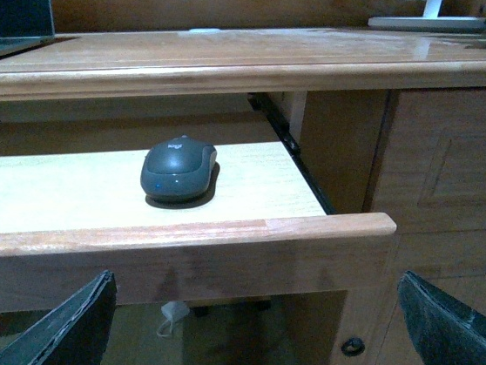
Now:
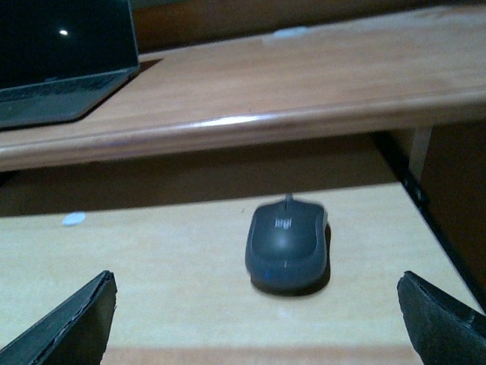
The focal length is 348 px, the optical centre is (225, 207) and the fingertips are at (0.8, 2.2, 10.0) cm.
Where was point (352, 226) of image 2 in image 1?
[237, 166]
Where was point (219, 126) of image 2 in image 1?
[125, 74]
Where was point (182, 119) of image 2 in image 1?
[90, 67]
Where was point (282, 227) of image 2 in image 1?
[173, 148]
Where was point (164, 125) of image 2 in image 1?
[72, 70]
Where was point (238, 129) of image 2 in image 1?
[142, 78]
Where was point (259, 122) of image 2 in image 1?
[162, 73]
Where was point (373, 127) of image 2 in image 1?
[258, 89]
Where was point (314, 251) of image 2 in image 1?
[199, 168]
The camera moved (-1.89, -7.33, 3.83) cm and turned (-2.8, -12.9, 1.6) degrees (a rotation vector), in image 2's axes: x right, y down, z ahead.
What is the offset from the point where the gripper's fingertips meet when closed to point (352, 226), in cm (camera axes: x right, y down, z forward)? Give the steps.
Same point in image 1: (237, 166)
Lens distortion: small
Without the rotation = (237, 166) rotated by (2.8, 12.9, -1.6) degrees = (316, 145)
Shift in y = 145 - 226 = -81 px
Pixels from centre = 145 - 207 = -62 px
Depth = (focal length * move down - pixels from centre * move ahead) / shift = (348 * (-7.33) - (-62) * 3.83) / (-81) = (-2550.84 - (-237.46)) / (-81) = -2313.38 / (-81) = 28.6 cm
Right of the camera = (x - centre x) * depth / focal length = (352 - 225) * 28.6 / 348 = 10.4 cm
Down from the camera = (y - centre y) * depth / focal length = (226 - 207) * 28.6 / 348 = 1.6 cm
Offset = (right, down, depth) - fingertips = (10.4, 1.6, 28.6) - (0.8, 2.2, 10.0) = (9.6, -0.6, 18.6) cm
Would closing now pinch that exact spot? no
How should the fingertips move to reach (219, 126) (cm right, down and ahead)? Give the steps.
Same point in image 1: (125, 74)
Lens distortion: small
Without the rotation = (125, 74) rotated by (2.8, 12.9, -1.6) degrees = (201, 61)
Shift in y = 61 - 126 = -65 px
Pixels from centre = 61 - 207 = -146 px
Depth = (focal length * move down - pixels from centre * move ahead) / shift = (348 * (-7.33) - (-146) * 3.83) / (-65) = (-2550.84 - (-559.18)) / (-65) = -1991.66 / (-65) = 30.6 cm
Right of the camera = (x - centre x) * depth / focal length = (219 - 225) * 30.6 / 348 = -0.5 cm
Down from the camera = (y - centre y) * depth / focal length = (126 - 207) * 30.6 / 348 = -7.1 cm
Offset = (right, down, depth) - fingertips = (-0.5, -7.1, 30.6) - (0.8, 2.2, 10.0) = (-1.3, -9.3, 20.6) cm
Would closing now pinch that exact spot? no
